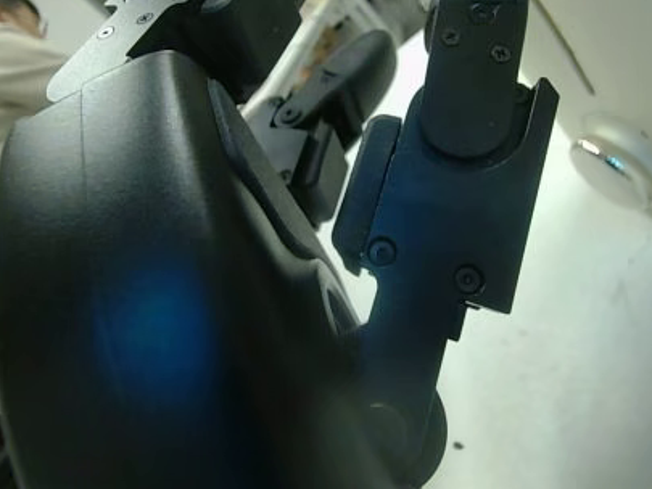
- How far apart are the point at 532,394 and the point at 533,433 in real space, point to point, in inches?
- 0.4in.
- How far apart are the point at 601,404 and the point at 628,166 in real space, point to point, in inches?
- 2.6in.
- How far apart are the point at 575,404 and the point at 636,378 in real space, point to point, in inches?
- 0.7in.
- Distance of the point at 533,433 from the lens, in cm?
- 14.1cm.
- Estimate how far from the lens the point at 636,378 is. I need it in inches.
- 5.0in.
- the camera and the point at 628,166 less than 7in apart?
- Yes.
